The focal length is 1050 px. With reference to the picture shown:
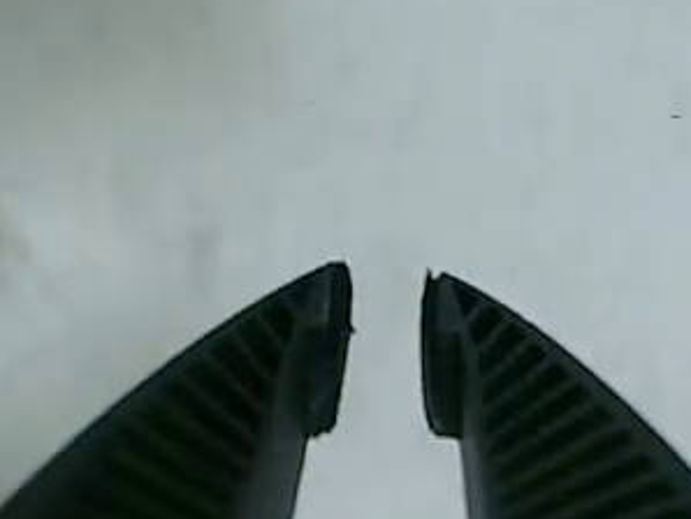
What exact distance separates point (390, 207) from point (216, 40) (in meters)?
0.041

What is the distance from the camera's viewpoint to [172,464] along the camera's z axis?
0.103m

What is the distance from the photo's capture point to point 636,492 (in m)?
0.097

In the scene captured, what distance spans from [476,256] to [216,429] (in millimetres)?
87

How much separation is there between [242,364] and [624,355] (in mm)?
97

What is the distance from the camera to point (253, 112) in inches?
7.01

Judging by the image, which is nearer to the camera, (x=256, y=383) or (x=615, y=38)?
(x=256, y=383)

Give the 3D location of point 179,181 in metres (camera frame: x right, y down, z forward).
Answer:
(-0.028, -0.013, 0.181)

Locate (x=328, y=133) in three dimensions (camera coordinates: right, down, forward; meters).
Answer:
(-0.003, -0.022, 0.179)

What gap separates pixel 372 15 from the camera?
6.83 inches

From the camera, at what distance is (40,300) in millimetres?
187

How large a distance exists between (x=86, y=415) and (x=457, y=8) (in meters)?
0.098

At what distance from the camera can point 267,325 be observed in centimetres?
12.6

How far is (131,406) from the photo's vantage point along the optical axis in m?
0.110

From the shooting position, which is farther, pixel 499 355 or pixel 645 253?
pixel 645 253

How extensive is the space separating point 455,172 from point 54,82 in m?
0.069

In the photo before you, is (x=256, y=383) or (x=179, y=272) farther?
(x=179, y=272)

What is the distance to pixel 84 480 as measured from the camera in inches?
3.92

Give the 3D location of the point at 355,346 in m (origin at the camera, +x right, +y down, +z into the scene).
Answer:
(0.002, 0.016, 0.191)

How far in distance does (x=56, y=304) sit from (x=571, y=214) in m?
0.092

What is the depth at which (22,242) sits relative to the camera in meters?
0.184
